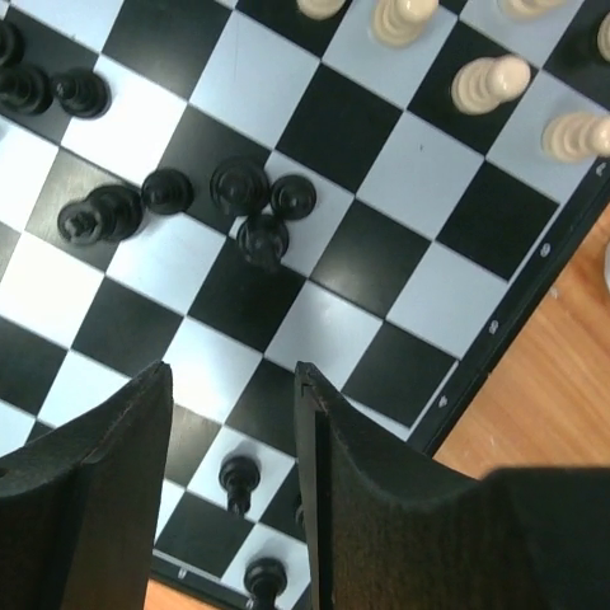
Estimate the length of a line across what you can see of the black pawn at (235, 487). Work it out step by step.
Physical size ≈ 2.1 cm
Edge pixels: (228, 509), (247, 455)
Size in pixels = √((247 - 228)² + (509 - 455)²) = 57 px
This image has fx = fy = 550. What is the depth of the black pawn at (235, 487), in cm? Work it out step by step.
Depth = focal length · physical size / size in pixels = 550 · 2.1 / 57 = 20.3 cm
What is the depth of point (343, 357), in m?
0.199
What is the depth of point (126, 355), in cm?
19.9
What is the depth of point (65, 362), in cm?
20.0
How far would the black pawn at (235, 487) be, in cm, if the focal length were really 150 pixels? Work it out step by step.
Depth = focal length · physical size / size in pixels = 150 · 2.1 / 57 = 5.5 cm
